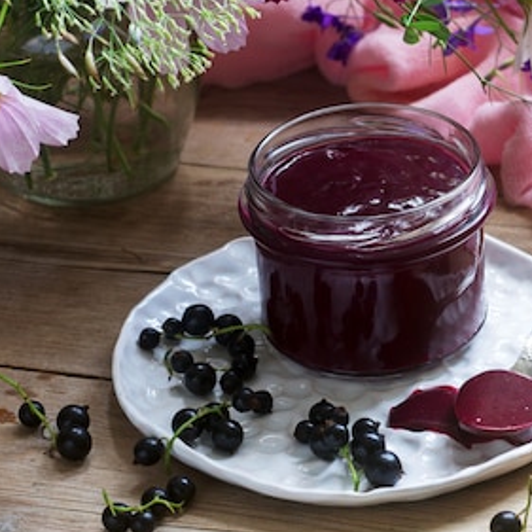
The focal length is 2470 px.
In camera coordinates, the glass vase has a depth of 98.1 centimetres.
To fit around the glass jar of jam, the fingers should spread 8.1 centimetres.
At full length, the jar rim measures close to 8.8 centimetres.
